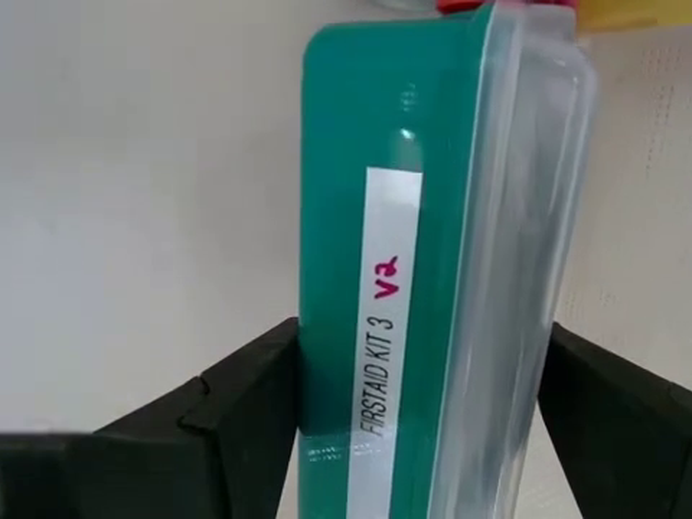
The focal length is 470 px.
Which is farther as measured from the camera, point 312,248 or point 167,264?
point 167,264

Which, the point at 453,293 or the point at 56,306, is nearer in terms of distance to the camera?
the point at 453,293

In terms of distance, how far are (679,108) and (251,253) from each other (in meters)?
0.269

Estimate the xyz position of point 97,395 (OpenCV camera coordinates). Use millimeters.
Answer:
(-89, 49, 174)

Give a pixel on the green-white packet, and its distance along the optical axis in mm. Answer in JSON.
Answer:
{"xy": [408, 346], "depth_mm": 79}

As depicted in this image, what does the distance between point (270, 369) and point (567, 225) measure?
55mm

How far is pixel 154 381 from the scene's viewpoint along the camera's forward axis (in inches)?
7.11

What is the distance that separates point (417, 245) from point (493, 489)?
0.050 metres

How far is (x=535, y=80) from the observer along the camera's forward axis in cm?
6.7

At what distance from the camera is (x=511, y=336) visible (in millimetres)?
78

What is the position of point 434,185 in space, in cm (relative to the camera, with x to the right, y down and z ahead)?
(1.4, -1.2, 7.2)

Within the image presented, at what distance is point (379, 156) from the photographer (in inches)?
2.94

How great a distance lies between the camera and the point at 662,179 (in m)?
0.283

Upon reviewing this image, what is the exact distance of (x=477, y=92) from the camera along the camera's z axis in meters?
0.066

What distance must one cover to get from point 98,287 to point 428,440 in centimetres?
13.0

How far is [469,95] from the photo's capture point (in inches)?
2.64

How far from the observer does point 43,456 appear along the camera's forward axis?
0.119ft

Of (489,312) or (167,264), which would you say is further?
(167,264)
